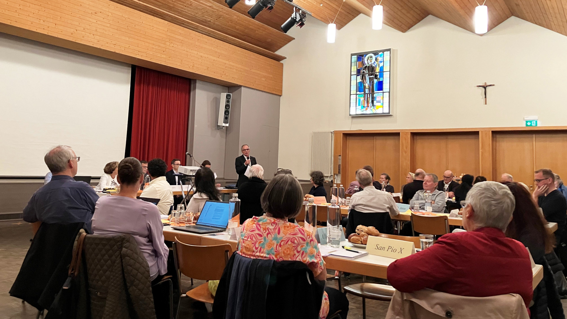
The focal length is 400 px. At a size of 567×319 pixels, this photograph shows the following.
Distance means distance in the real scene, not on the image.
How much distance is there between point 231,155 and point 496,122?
6.54m

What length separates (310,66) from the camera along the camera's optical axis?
11.7m

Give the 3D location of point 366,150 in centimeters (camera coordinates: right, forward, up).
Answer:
(224, 1091, 24)

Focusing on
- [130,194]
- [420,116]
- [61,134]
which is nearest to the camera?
[130,194]

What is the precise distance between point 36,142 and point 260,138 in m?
5.61

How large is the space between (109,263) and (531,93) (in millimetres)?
9259

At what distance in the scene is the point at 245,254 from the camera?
76.6 inches

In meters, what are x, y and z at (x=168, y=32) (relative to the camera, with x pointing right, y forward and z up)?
(-2.56, 8.98, 2.83)

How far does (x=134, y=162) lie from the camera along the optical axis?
2.67 metres

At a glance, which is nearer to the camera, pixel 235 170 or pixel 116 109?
pixel 116 109

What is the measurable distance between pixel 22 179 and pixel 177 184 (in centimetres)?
278

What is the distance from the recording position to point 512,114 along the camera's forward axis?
8.91 meters

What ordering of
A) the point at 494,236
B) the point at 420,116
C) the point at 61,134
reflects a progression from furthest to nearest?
the point at 420,116
the point at 61,134
the point at 494,236

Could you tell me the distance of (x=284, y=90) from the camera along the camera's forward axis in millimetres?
12148

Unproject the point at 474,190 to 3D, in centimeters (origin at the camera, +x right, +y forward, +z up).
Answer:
(86, 181, -14)

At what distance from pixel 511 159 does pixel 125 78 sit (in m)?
8.86

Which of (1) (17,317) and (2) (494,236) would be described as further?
(1) (17,317)

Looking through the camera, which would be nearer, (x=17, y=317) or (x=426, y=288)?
(x=426, y=288)

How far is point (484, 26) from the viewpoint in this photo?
19.6ft

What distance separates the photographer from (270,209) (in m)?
2.02

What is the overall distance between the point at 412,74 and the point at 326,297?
9.03 m

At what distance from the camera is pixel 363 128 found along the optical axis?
1076 centimetres

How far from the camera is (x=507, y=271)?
1.65m
